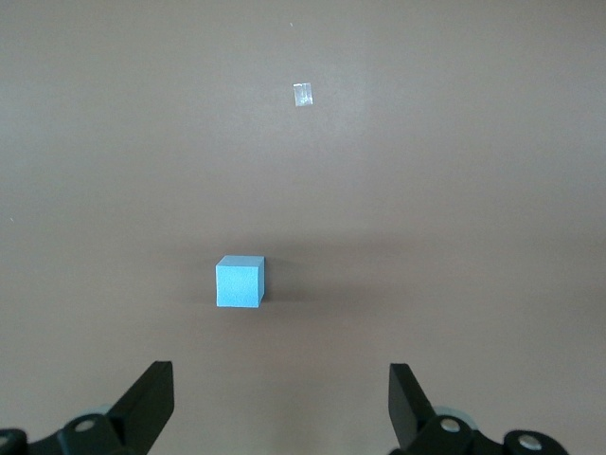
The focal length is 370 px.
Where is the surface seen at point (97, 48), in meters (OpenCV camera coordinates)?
(-0.288, -0.252, 0.501)

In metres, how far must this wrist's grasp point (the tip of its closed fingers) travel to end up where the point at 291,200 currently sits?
0.39

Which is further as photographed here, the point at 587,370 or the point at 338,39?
the point at 587,370

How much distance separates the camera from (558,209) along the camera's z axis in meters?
0.54

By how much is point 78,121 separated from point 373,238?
1.509 ft

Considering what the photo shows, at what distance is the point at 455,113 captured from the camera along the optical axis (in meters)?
0.52

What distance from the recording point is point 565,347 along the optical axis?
0.58 m

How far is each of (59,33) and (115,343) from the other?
46.1 cm

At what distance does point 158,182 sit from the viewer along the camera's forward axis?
53.7 centimetres

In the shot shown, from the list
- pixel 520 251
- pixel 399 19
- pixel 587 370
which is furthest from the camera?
pixel 587 370

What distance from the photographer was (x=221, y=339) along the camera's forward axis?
1.922 feet

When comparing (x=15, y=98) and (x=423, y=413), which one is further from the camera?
(x=15, y=98)

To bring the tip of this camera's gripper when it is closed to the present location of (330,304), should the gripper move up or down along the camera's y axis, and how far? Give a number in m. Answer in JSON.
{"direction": "down", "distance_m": 0.052}

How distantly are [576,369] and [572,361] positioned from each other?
0.051 feet

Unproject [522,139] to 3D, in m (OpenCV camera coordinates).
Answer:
(0.310, -0.131, 0.522)

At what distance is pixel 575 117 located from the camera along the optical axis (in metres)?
0.52

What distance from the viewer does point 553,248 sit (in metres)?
0.55

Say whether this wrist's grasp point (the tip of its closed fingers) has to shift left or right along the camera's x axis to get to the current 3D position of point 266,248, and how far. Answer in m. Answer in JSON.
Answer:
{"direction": "left", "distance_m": 0.049}

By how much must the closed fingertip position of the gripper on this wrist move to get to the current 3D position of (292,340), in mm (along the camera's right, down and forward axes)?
(-12, 112, 421)

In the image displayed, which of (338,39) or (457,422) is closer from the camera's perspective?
(457,422)

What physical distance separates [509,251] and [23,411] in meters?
0.83

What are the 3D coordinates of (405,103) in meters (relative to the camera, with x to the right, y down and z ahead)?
(0.140, -0.179, 0.513)

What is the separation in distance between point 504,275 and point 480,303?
57mm

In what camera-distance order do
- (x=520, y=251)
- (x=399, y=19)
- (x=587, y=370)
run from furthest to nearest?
(x=587, y=370) > (x=520, y=251) > (x=399, y=19)

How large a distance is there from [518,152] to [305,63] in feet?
1.08

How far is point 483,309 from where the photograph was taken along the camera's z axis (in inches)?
22.56

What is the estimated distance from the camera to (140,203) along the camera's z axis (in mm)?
544
